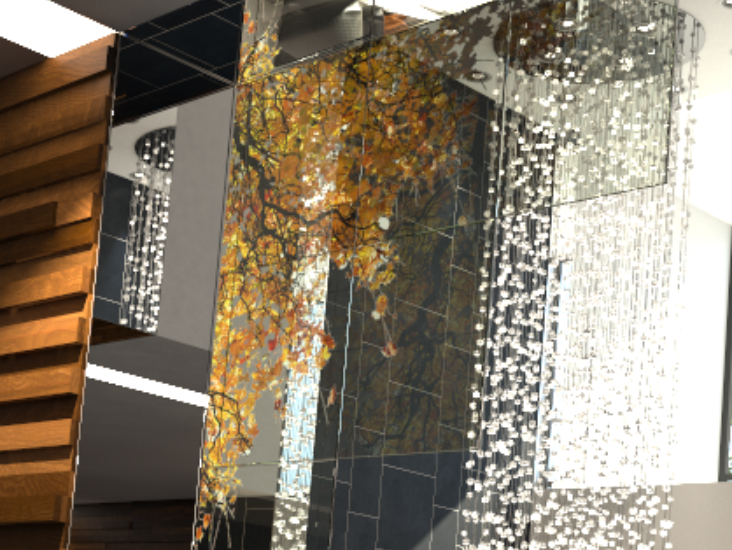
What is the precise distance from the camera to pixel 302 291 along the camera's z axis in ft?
13.7

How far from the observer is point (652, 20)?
3.64m

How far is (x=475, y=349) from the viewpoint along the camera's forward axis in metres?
3.72

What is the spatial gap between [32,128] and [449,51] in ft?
4.52

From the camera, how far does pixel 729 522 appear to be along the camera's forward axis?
10.4 m

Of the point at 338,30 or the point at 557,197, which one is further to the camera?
the point at 557,197

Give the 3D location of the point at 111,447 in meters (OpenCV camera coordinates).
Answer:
(-0.46, 0.31, 2.73)

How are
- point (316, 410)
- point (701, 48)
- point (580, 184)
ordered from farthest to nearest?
1. point (701, 48)
2. point (316, 410)
3. point (580, 184)

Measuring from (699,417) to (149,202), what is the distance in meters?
10.7

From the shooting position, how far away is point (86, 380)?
2.71m

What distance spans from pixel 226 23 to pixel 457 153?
3.93 ft

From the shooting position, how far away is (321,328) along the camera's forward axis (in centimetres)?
408

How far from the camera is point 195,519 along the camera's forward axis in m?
2.86

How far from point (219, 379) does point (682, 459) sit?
9.05m

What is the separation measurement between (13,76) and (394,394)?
1302 millimetres

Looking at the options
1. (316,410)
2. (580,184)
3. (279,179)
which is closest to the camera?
(580,184)

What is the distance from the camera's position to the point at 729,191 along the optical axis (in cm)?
1294

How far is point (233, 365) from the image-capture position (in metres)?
4.27

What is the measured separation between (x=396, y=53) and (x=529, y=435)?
5943 mm

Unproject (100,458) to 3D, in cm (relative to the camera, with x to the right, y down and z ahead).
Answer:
(-48, 33, 271)

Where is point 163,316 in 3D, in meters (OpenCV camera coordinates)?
(-0.38, 0.08, 2.87)

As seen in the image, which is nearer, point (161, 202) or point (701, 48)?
point (161, 202)

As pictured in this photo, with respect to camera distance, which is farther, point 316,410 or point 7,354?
point 316,410
